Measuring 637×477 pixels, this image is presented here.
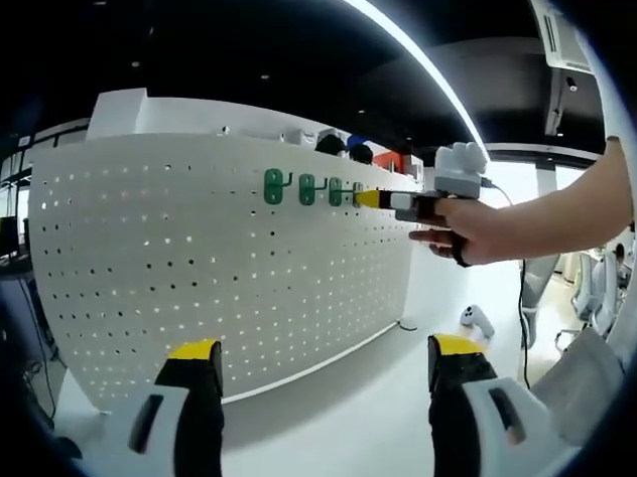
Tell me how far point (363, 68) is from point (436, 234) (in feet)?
9.007

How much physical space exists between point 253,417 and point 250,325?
0.492 feet

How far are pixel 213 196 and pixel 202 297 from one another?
0.116 m

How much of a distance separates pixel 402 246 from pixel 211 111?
9.298ft

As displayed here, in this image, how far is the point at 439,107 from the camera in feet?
8.543

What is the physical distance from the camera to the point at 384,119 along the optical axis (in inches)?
124.34

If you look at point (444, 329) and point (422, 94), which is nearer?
point (444, 329)

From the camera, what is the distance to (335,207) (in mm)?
323

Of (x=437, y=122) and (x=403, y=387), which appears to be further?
(x=437, y=122)

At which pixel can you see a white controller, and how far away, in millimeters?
[474,319], 429 millimeters

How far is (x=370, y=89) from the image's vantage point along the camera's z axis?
2.405 meters

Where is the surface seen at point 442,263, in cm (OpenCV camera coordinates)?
(77.2, 15.1, 115.8)

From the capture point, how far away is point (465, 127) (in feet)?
10.030

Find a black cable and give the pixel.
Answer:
[522, 299]

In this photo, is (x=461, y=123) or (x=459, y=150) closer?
(x=459, y=150)

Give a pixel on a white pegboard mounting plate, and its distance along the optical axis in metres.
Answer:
(200, 259), 0.212 metres

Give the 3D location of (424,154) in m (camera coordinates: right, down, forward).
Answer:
(2.621, -2.104, 4.527)

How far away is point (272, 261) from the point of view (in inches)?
10.61

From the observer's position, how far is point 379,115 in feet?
9.980

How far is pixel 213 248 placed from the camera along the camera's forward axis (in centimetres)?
22.0
